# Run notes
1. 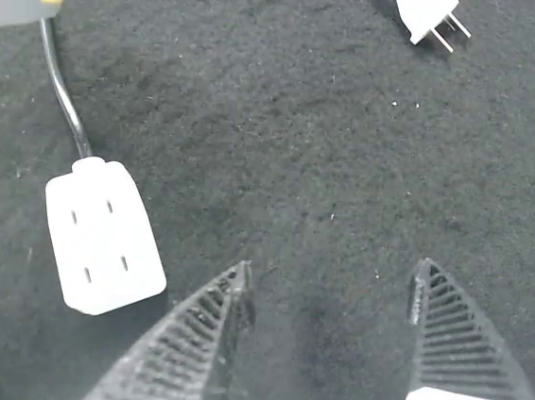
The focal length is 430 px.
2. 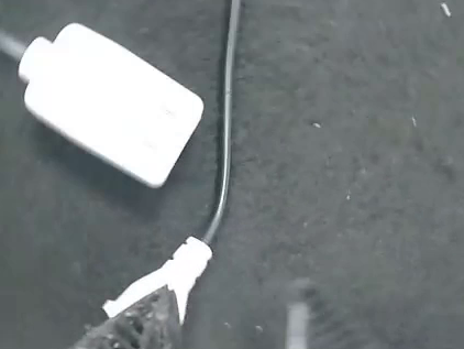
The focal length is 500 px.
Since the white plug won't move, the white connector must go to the left in the image to meet it.
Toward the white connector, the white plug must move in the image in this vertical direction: down.
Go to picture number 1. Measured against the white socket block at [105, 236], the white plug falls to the right in the image.
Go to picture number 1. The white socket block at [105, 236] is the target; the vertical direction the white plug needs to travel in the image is down.
